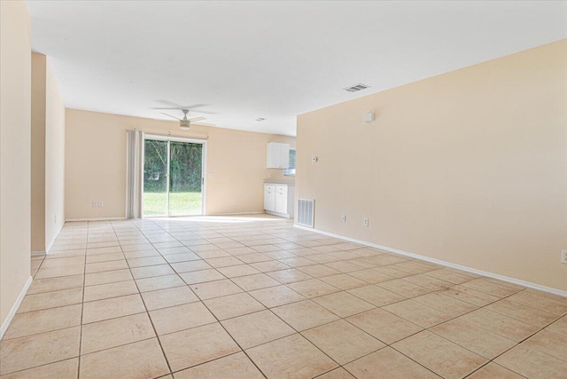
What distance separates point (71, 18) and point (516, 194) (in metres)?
4.58

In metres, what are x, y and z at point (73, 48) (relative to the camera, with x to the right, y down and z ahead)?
(-2.31, -1.55, 3.28)

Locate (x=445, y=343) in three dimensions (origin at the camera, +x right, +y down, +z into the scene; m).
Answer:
(1.03, 0.98, 1.89)

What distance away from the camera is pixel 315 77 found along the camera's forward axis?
3.99 m

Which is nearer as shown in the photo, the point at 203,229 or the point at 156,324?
the point at 156,324

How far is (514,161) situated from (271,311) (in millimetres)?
2860

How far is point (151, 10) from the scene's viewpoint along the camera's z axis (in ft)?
8.16

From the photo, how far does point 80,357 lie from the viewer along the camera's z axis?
1.64m

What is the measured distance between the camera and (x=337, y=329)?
202cm

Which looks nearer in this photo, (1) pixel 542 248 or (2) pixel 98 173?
(1) pixel 542 248

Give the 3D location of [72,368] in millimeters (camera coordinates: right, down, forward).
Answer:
(-1091, 924, 1538)

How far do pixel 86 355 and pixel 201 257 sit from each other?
2057 mm

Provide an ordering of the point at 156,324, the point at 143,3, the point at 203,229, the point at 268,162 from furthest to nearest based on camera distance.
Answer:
the point at 268,162, the point at 203,229, the point at 143,3, the point at 156,324

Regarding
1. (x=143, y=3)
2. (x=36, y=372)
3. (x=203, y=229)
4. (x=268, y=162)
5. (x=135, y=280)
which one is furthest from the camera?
(x=268, y=162)

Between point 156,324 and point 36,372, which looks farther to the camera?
point 156,324

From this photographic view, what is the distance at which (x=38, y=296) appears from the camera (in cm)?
242

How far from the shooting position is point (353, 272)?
3.31 metres

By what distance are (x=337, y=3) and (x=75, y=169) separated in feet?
20.9

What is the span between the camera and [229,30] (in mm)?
2797

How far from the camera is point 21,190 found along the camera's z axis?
91.6 inches

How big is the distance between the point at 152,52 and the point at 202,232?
3.09 meters

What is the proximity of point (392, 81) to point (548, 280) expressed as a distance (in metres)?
2.82

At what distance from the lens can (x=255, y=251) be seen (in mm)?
4113
